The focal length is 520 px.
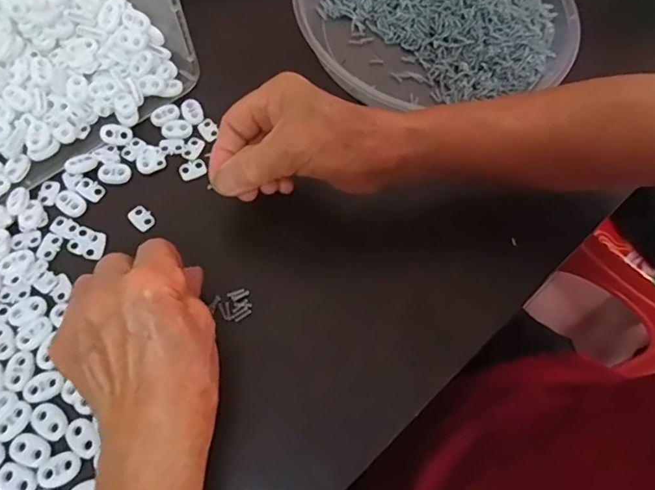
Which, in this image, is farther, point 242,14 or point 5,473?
point 242,14

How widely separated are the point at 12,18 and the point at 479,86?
0.360 metres

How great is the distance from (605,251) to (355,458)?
584mm

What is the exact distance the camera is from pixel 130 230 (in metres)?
0.354

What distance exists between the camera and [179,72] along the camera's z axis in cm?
39.4

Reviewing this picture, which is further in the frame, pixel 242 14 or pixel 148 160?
pixel 242 14

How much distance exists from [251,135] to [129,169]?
11.3 cm

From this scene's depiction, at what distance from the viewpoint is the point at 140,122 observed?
15.01 inches

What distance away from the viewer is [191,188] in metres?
0.367

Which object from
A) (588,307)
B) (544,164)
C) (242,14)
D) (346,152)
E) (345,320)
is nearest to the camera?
(346,152)

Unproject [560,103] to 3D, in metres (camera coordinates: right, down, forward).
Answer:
(0.138, -0.085, 0.304)

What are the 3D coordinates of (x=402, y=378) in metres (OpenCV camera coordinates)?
(0.047, 0.082, 0.340)

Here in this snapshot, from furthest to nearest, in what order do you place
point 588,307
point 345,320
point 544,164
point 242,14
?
point 588,307, point 242,14, point 345,320, point 544,164

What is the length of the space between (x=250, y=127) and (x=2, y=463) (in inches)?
9.14

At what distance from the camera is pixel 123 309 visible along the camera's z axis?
0.238 metres

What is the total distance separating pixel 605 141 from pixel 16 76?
0.395 m

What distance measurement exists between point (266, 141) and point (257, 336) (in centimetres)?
12.6

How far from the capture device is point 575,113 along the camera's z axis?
0.300 m

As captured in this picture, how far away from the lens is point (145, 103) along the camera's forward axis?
1.262 ft

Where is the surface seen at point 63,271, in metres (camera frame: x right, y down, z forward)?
(-0.173, 0.016, 0.340)

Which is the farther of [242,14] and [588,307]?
[588,307]

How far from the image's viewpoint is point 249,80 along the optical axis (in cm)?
45.5

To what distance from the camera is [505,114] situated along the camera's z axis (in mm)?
298
